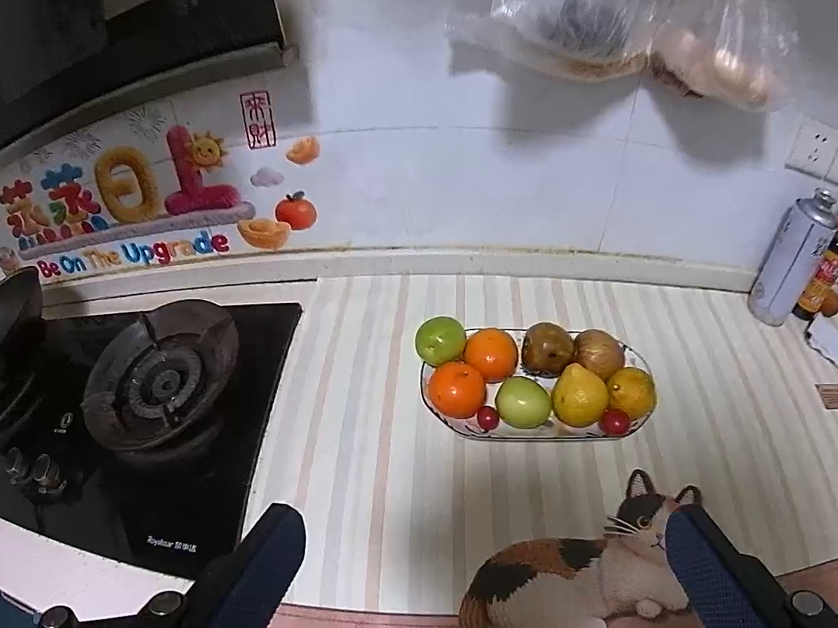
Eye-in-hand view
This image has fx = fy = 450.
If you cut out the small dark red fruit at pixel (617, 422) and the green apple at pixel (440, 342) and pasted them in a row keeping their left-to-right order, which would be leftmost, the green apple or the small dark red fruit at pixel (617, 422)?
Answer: The green apple.
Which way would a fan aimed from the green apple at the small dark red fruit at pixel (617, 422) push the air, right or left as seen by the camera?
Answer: Right.
